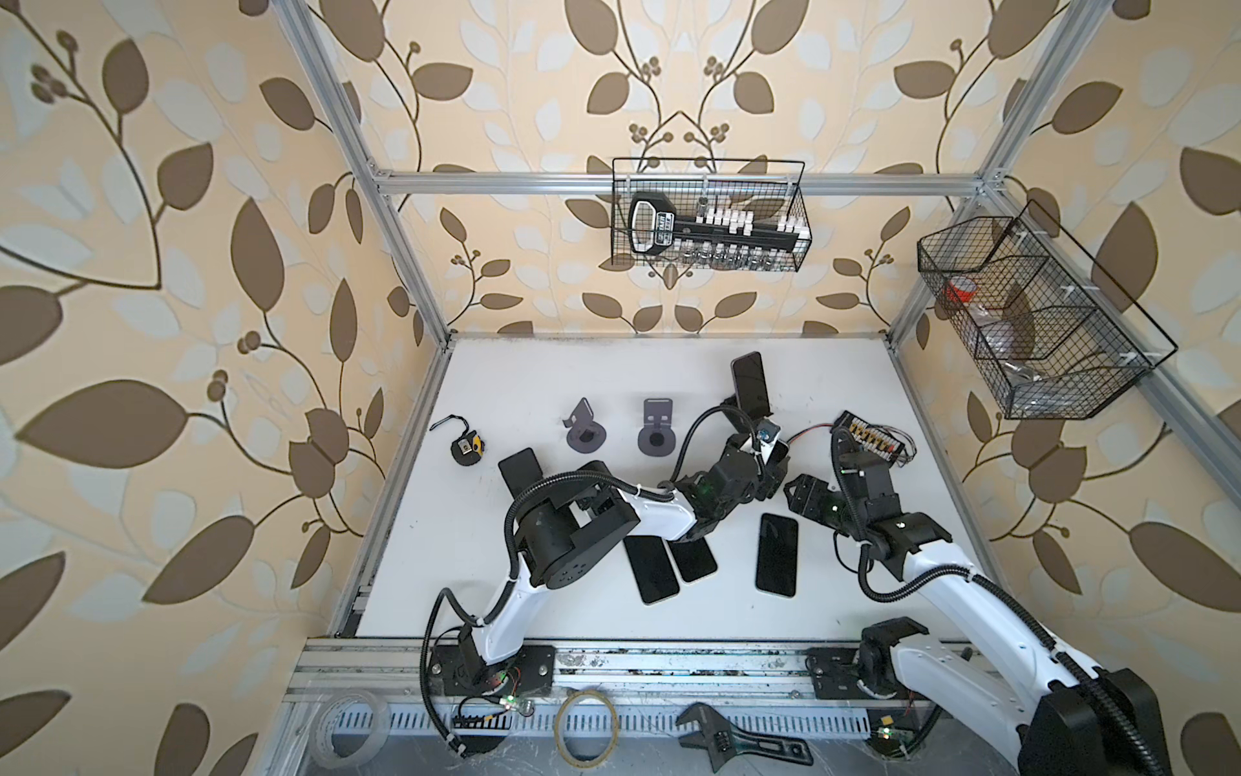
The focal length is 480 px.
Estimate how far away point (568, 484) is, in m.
0.560
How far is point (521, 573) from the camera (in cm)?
56.0
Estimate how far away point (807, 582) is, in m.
0.839
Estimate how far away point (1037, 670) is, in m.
0.427
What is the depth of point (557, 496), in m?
0.554
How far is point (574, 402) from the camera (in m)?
0.984
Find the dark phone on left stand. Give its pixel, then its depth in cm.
(647, 554), 86.7 cm
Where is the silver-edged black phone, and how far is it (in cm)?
(695, 559), 85.5 cm
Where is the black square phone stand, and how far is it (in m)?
(521, 469), 0.881 m
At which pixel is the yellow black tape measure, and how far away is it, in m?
(472, 446), 0.988 m
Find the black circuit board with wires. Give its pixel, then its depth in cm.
(891, 441), 101.2 cm
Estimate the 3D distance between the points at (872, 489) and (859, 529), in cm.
6.0
